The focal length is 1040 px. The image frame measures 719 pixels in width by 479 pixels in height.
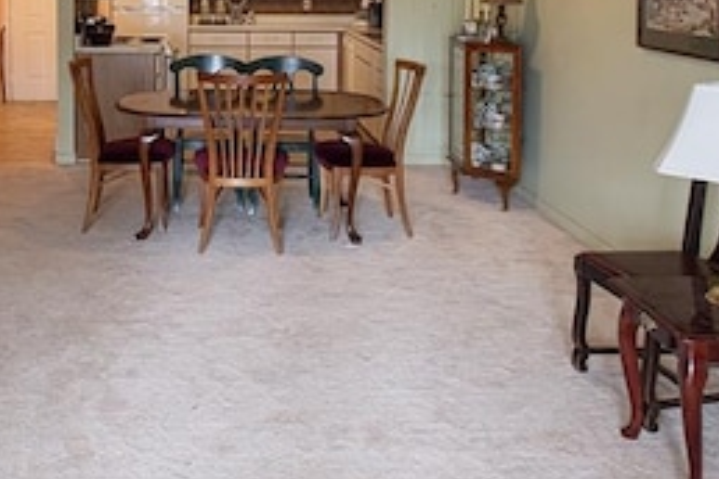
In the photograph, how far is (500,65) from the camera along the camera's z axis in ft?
21.4

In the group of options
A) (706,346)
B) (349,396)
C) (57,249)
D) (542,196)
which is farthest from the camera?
(542,196)

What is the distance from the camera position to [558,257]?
549 cm

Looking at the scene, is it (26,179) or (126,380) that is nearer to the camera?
(126,380)

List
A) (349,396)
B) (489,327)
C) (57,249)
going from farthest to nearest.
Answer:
(57,249), (489,327), (349,396)

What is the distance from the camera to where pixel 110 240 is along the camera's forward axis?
5.45 m

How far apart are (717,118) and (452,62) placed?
439 cm

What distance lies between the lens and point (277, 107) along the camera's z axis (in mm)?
5027

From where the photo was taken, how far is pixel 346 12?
9668 millimetres

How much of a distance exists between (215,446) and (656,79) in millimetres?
2744

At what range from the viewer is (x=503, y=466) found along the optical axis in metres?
3.19

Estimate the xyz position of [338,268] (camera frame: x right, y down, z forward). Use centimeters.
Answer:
(-11, 13, 511)

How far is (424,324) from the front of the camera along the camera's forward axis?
172 inches

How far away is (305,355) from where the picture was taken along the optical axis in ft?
13.0

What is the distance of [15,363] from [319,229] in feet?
7.84

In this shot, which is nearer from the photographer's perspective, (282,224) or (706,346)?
(706,346)

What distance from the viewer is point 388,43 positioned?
7.62 metres

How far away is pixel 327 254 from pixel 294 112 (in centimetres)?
78

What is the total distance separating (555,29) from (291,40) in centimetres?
354

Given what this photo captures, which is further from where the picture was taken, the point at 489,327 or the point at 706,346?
the point at 489,327

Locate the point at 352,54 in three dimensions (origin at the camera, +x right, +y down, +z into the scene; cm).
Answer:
(-6, -159, 890)

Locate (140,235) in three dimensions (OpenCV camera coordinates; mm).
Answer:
(-1160, -21, 5477)

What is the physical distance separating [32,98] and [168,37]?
2766 millimetres
